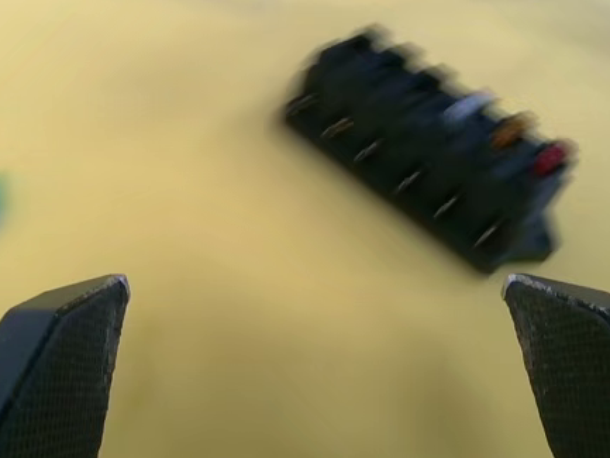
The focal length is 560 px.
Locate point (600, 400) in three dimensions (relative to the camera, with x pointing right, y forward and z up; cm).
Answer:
(3.9, 7.6, -2.3)

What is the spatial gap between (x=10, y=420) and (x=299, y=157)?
6.03 inches

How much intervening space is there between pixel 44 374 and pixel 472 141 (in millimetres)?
149

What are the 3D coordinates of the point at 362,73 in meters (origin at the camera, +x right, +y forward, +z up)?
(0.019, 0.194, 0.053)

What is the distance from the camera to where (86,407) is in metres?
0.078

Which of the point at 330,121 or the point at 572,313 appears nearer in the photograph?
the point at 572,313

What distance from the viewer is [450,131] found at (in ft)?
0.594

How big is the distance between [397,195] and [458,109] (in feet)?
0.113

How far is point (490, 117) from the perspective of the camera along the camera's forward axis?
0.621 feet

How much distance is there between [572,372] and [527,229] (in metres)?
0.104

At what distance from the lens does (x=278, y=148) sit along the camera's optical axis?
0.200 metres

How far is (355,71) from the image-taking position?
0.639 ft

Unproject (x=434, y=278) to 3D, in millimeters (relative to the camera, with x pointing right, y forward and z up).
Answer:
(40, 176, -15)

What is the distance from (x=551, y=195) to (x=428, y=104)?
0.049 m

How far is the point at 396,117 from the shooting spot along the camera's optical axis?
0.185 m

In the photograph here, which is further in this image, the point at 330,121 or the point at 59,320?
the point at 330,121

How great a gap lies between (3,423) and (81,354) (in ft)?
0.067

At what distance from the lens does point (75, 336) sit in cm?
7.4

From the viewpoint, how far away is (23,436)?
59 mm

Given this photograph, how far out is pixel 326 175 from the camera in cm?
19.7
